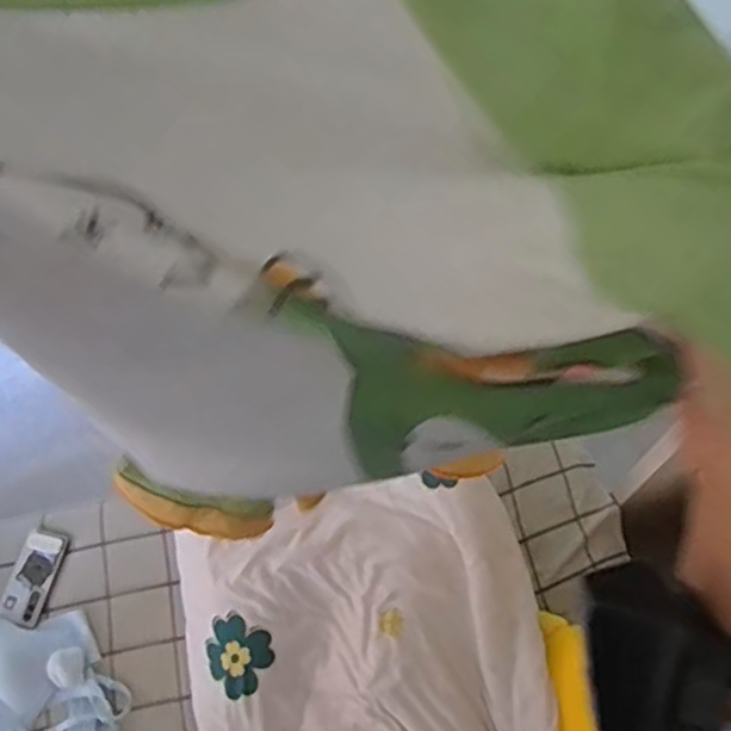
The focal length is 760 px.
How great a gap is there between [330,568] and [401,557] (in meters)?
0.114

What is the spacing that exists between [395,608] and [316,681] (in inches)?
6.56

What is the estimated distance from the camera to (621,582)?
264mm

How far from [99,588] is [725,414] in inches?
49.02

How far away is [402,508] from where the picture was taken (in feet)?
3.978

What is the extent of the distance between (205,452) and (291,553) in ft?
2.586

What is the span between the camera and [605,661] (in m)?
0.260

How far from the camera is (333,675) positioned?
3.854 feet

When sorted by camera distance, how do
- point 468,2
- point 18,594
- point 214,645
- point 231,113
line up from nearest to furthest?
point 468,2
point 231,113
point 214,645
point 18,594

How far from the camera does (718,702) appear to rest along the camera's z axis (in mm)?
254

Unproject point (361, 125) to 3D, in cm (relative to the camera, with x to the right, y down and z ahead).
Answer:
(-0.2, -9.4, 30.1)

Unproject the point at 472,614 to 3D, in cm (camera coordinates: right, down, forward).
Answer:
(16.7, 38.9, 118.1)

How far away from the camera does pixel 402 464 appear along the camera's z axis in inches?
15.28

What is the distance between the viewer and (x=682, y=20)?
0.274m

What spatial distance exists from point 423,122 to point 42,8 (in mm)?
157

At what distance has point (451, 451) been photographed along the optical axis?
0.371m

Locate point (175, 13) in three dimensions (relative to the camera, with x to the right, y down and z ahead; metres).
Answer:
(-0.074, -0.137, 0.300)

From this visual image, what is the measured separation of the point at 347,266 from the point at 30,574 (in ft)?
4.023

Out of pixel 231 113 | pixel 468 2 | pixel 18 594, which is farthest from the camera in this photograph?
pixel 18 594

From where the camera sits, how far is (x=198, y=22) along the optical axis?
0.301 meters

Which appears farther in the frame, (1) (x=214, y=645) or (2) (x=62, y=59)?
(1) (x=214, y=645)

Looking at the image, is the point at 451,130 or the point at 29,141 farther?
the point at 29,141
